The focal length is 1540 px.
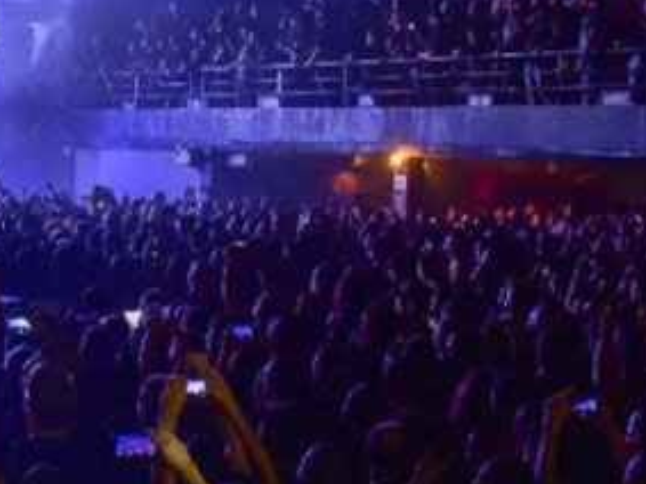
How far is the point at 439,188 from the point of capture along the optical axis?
2556cm

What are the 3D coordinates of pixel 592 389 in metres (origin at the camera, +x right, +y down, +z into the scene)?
(1.37, 0.77, 8.27)

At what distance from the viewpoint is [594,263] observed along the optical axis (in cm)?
1270

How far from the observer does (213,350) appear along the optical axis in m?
9.65

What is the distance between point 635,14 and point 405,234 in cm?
559

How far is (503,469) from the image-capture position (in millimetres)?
5432

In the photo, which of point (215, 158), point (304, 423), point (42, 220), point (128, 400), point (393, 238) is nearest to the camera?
point (304, 423)

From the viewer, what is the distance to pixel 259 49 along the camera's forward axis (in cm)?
2592

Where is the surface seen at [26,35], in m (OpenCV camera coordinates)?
(-6.18, -4.33, 32.02)

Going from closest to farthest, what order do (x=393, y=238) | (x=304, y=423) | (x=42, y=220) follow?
1. (x=304, y=423)
2. (x=393, y=238)
3. (x=42, y=220)

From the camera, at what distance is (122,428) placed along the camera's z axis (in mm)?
6847

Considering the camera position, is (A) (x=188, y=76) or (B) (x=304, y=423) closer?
(B) (x=304, y=423)

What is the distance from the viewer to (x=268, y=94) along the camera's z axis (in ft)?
83.4

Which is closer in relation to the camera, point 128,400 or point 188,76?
point 128,400

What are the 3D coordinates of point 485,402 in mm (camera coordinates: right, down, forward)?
(748, 761, 7415)

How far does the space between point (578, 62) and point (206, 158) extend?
837 cm

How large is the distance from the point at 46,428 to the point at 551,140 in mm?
14345

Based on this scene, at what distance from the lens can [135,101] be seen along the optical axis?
93.3 ft

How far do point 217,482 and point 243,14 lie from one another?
24374 millimetres

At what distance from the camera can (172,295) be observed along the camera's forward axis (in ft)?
42.9

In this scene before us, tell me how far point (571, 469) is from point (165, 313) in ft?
12.4

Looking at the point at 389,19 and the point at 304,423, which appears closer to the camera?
the point at 304,423

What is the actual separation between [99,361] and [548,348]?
2.46 meters
